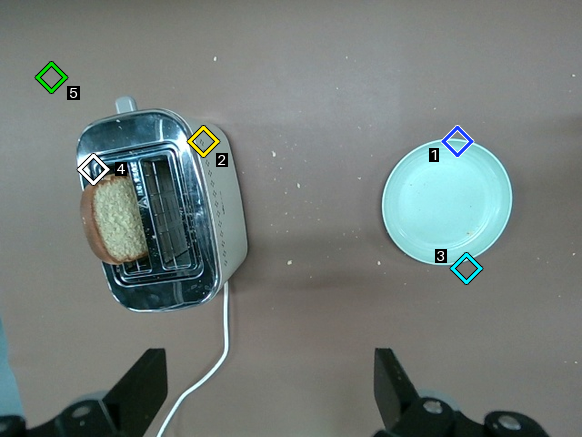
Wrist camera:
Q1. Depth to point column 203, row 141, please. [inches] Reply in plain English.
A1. Maybe 17.7 inches.

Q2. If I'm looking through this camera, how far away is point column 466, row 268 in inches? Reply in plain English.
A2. Its depth is about 23.0 inches.

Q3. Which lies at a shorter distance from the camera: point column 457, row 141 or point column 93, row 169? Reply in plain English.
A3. Point column 93, row 169, by the look of it.

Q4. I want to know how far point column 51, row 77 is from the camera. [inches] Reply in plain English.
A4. Looks like 23.2 inches.

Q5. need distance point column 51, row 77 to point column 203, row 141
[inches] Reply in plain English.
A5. Roughly 14.0 inches.

